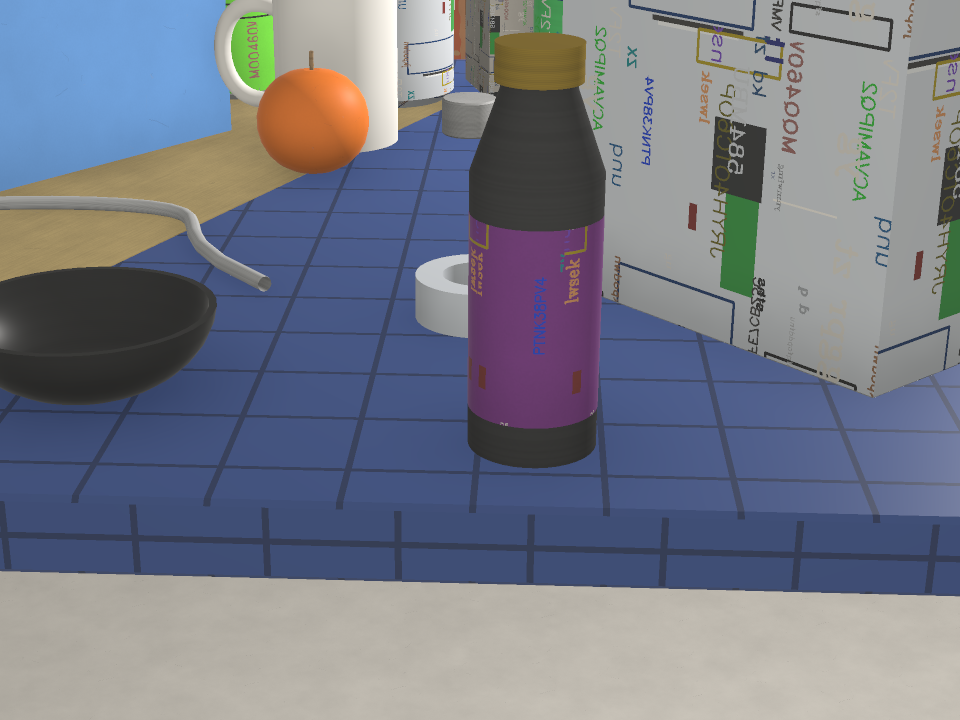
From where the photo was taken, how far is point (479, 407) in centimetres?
57.5

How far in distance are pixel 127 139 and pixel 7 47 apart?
3.97 inches

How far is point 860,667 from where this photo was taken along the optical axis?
1917 millimetres

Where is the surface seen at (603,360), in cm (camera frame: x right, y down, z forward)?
(5.0, 0.0, 66.8)

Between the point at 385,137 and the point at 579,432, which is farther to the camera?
the point at 385,137

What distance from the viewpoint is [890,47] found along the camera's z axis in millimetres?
589

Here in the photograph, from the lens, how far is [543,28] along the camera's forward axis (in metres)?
1.039

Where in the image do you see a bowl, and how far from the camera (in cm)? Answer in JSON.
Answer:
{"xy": [99, 324], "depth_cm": 67.1}

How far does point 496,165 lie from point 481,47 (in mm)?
586

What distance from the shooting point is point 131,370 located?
596 mm

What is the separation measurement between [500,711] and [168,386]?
1255 mm

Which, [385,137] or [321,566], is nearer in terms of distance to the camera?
[321,566]

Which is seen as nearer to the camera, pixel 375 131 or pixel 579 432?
pixel 579 432

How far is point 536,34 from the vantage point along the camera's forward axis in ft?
1.811

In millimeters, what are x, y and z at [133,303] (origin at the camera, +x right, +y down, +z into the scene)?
(-141, -23, 673)

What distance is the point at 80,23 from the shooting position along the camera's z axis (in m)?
0.906

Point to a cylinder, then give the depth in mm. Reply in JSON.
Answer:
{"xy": [466, 114], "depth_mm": 997}

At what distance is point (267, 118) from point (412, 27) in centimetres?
18.9

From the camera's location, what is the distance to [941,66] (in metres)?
0.599
